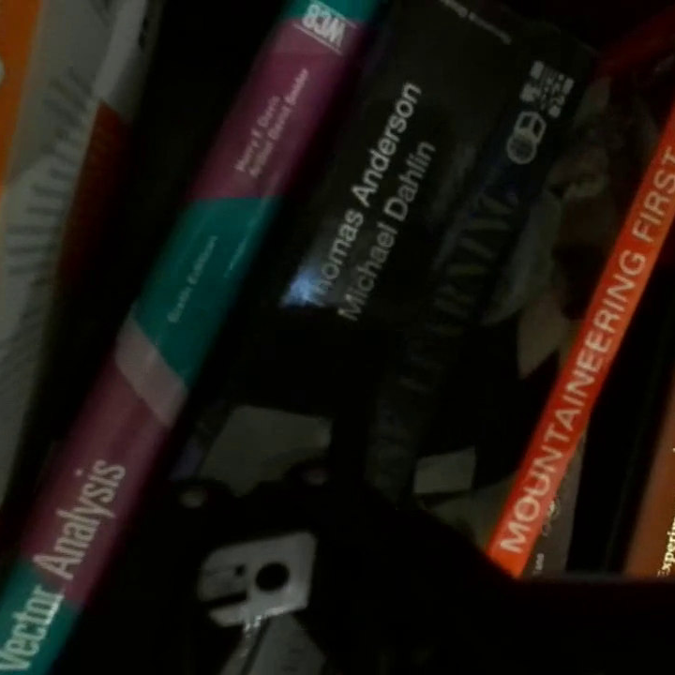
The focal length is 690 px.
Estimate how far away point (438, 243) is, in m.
0.180
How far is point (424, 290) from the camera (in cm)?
18.0
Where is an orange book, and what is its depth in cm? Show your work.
Pixel: (623, 291)
Endpoints: (602, 272), (645, 290)
Apparent span = sqrt((645 - 602)**2 + (290 - 272)**2) = 47 px
True span ~ 1.1 cm
Depth = focal length * true span / apparent span = 690 * 1.1 / 47 = 16.1 cm
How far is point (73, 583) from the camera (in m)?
0.168
